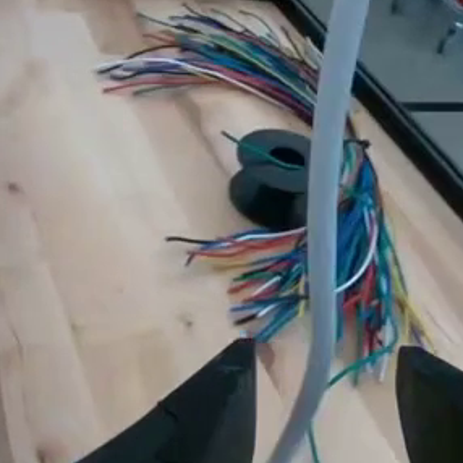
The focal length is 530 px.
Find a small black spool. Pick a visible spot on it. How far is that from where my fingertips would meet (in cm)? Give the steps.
Where the fingertips would meet: pixel (332, 364), depth ~ 10.9 cm
Small black spool: pixel (266, 185), depth ~ 32.4 cm
Ahead = object depth - fingertip depth = 32.4 - 10.9 = 21.5 cm
Right of the fingertips ~ -2.0 cm
Down from the fingertips ~ -7.4 cm
Straight-line distance = sqrt(ahead**2 + right**2 + down**2) = sqrt(21.5**2 + (-2.0)**2 + (-7.4)**2) = 22.8 cm
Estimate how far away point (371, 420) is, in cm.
28.0
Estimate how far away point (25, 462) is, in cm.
21.4
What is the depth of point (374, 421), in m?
0.280
